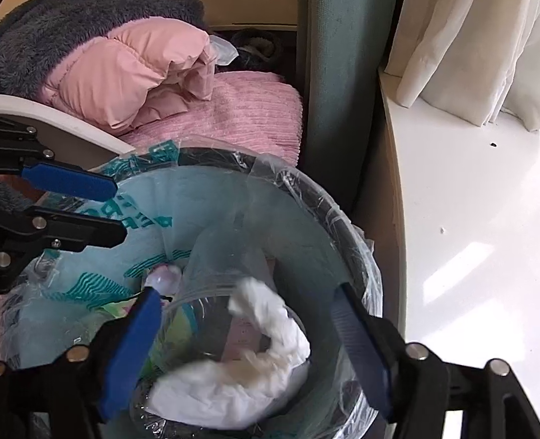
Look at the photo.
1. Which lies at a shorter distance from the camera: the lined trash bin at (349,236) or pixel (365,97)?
the lined trash bin at (349,236)
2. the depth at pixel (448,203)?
31.4 cm
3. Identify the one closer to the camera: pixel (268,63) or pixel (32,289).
pixel (32,289)
